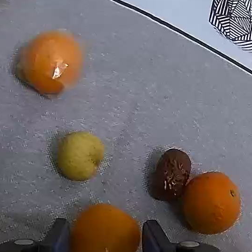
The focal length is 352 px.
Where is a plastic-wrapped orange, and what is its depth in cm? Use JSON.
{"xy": [103, 243], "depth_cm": 14.8}
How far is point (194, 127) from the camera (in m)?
0.25
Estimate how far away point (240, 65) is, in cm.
30.3
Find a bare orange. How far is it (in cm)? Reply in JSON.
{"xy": [211, 203], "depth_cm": 19.1}
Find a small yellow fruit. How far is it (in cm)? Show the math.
Pixel: (80, 156)
Opposite edges: (79, 181), (81, 131)
Apparent size = sqrt((81 - 79)^2 + (181 - 131)^2) = 50 px
Actual size ≈ 2.7 cm
Depth = focal length * actual size / apparent size = 352 * 2.7 / 50 = 19.0 cm
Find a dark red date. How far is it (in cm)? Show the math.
Pixel: (170, 174)
Opposite edges: (159, 200), (181, 150)
Apparent size = sqrt((181 - 159)^2 + (200 - 150)^2) = 55 px
Actual size ≈ 3.3 cm
Depth = focal length * actual size / apparent size = 352 * 3.3 / 55 = 21.1 cm
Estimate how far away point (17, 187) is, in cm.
18.6
